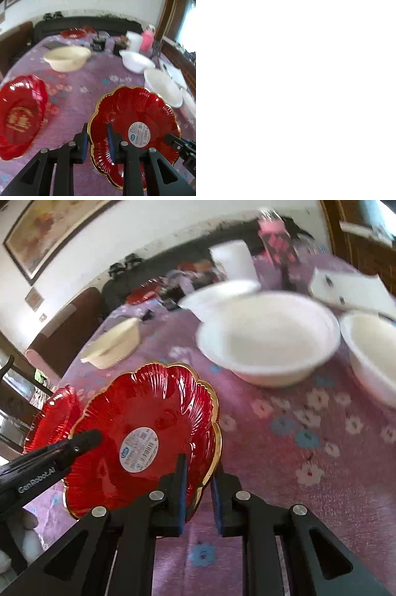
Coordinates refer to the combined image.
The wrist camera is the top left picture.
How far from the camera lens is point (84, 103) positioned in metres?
0.210

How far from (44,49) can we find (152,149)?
1.731ft

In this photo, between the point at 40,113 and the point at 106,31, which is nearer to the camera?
the point at 40,113

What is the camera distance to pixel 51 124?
0.549 feet

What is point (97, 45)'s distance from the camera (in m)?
0.355

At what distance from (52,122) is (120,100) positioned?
14.2 cm

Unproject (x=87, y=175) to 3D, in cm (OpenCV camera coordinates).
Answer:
(-2.0, 13.5, 11.8)

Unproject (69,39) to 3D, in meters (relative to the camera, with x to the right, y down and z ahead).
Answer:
(-0.162, -0.337, 0.440)

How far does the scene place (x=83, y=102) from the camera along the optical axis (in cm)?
21.0

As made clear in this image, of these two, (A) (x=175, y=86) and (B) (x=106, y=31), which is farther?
(B) (x=106, y=31)

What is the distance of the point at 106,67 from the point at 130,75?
0.088m

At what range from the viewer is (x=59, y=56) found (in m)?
0.287

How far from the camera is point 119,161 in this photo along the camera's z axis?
61 millimetres

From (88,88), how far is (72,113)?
79 millimetres

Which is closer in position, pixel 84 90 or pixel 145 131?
pixel 145 131

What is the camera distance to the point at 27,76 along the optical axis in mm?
178

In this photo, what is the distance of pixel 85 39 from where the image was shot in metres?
0.448

